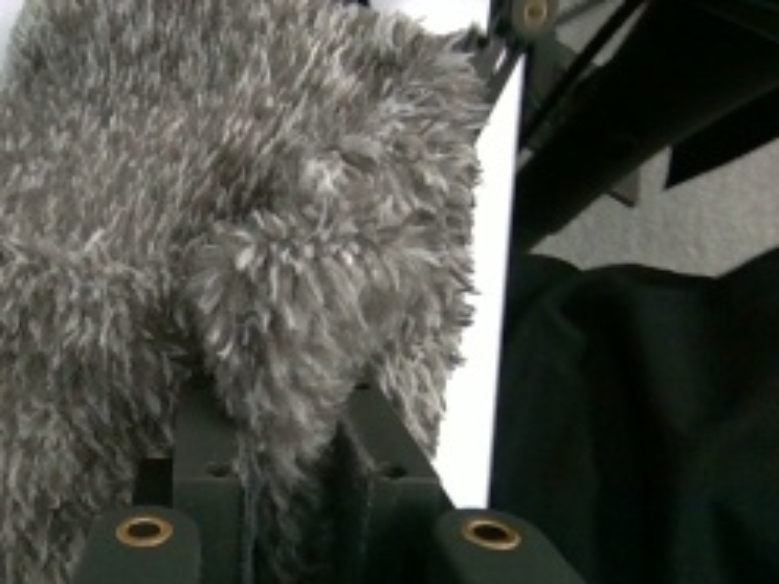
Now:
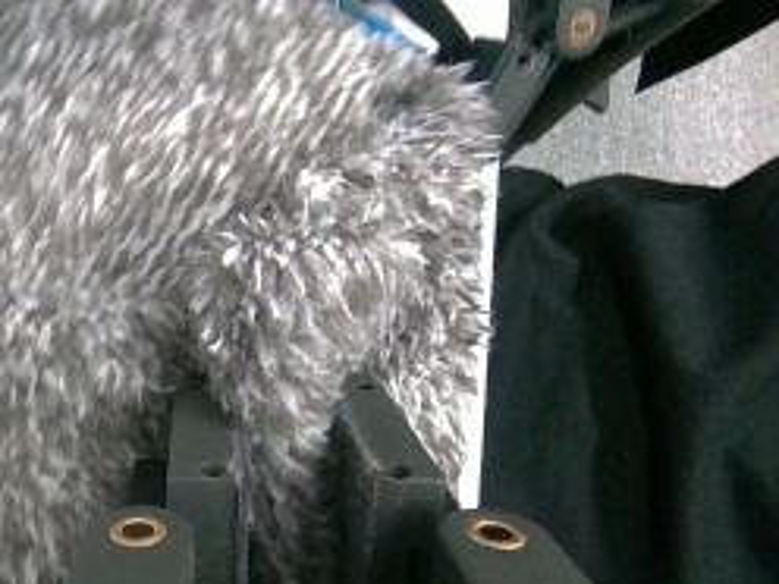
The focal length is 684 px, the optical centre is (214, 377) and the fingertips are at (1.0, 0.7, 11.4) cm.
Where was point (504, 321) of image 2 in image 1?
[518, 384]
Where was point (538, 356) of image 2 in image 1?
[548, 416]
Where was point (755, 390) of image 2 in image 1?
[736, 448]
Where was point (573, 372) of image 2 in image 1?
[578, 430]
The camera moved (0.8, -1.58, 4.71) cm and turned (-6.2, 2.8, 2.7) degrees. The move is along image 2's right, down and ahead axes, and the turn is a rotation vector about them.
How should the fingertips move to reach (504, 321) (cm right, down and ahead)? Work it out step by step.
Match in image 1: (518, 384)
Lens distortion: small
With the camera's turn undone = (518, 384) rotated by (6.2, -2.8, -2.7) degrees = (479, 297)
Parallax in x = 479 − 504 = -25 px
Pixels from centre = 479 − 214 = 265 px
Depth = (focal length × move right − pixels from centre × move ahead) / parallax = (684 × 0.8 − 265 × 4.71) / (-25) = (547.2 − 1248.15) / (-25) = -700.95 / (-25) = 28.0 cm
Right of the camera = (x − centre x) × depth / focal length = (504 − 214) × 28.0 / 684 = 11.9 cm
Down from the camera = (y − centre y) × depth / focal length = (321 − 377) × 28.0 / 684 = -2.3 cm
From the fingertips = (right, down, depth) − fingertips = (11.9, -2.3, 28.0) − (1.0, 0.7, 11.4) = (10.9, -3.0, 16.6) cm
If I closed now, would that point be between the fingertips? no
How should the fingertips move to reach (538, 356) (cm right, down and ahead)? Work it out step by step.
Match in image 1: (548, 416)
Lens distortion: small
With the camera's turn undone = (548, 416) rotated by (6.2, -2.8, -2.7) degrees = (508, 327)
Parallax in x = 508 − 538 = -30 px
Pixels from centre = 508 − 214 = 294 px
Depth = (focal length × move right − pixels from centre × move ahead) / parallax = (684 × 0.8 − 294 × 4.71) / (-30) = (547.2 − 1384.74) / (-30) = -837.54 / (-30) = 27.9 cm
Right of the camera = (x − centre x) × depth / focal length = (538 − 214) × 27.9 / 684 = 13.2 cm
Down from the camera = (y − centre y) × depth / focal length = (356 − 377) × 27.9 / 684 = -0.9 cm
From the fingertips = (right, down, depth) − fingertips = (13.2, -0.9, 27.9) − (1.0, 0.7, 11.4) = (12.2, -1.6, 16.5) cm
If I closed now, would that point be between the fingertips? no
